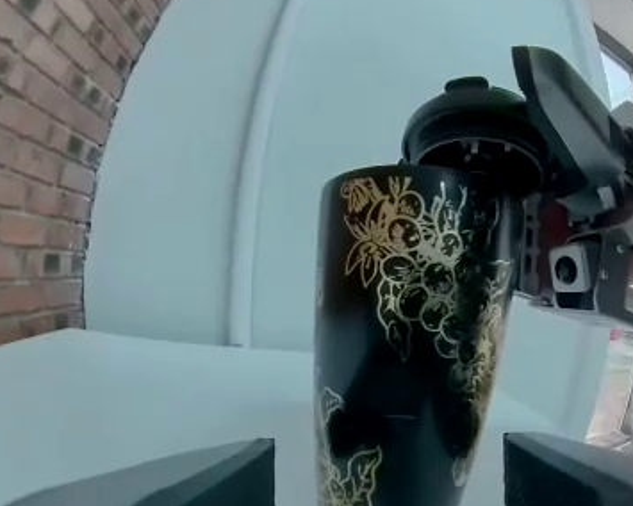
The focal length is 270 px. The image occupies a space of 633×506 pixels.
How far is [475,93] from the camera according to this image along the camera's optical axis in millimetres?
104

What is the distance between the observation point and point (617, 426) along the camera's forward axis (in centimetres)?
105.6

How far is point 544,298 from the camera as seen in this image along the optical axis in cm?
14.2

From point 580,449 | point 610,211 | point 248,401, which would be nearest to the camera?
point 580,449

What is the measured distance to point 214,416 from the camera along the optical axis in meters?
0.24

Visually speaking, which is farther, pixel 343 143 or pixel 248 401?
pixel 343 143

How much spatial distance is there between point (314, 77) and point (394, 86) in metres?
0.17

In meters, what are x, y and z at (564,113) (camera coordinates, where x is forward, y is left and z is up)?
(0.073, -0.089, 0.060)

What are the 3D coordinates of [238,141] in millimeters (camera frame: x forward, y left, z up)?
(564, 164, 229)

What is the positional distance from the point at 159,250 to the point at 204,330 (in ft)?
0.62

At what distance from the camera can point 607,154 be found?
0.07 m

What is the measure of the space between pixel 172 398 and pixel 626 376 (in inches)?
114.62

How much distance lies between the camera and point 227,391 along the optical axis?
1.001ft

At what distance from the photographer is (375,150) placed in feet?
1.80

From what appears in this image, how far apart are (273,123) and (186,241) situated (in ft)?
0.96

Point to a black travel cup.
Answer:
[407, 378]

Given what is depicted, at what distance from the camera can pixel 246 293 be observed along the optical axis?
1.737ft

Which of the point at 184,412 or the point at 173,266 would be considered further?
the point at 173,266

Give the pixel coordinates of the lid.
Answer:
(476, 146)
